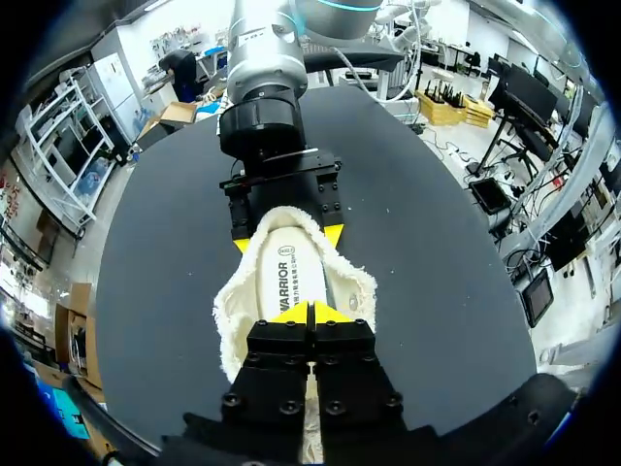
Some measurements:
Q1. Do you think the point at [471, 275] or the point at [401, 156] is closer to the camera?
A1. Looks like the point at [471, 275].

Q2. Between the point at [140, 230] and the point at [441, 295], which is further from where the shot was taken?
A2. Farther: the point at [140, 230]

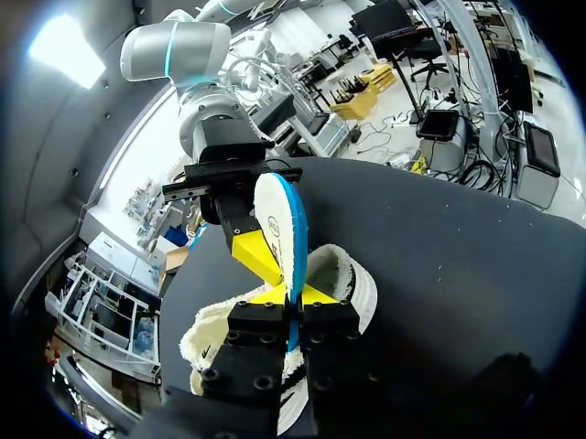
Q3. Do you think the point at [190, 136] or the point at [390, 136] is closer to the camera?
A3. Looks like the point at [190, 136].

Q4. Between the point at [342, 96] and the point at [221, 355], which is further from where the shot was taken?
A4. Farther: the point at [342, 96]

